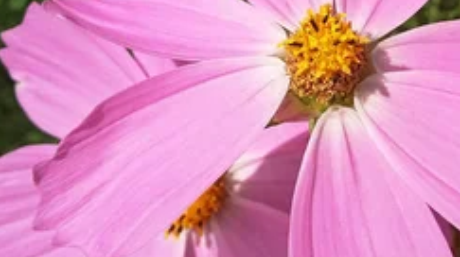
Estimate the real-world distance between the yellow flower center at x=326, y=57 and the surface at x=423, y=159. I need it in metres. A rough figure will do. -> 0.02 meters
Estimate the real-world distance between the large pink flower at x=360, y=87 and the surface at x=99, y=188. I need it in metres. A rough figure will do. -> 0.04 meters
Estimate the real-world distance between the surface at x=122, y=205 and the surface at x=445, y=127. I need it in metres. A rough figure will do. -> 0.04 meters
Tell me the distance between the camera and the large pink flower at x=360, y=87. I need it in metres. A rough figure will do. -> 0.19 meters
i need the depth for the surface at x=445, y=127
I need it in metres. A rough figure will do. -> 0.18 meters
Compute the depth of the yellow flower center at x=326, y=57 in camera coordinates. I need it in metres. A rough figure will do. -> 0.18 meters
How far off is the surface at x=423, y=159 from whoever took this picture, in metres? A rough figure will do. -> 0.18 meters
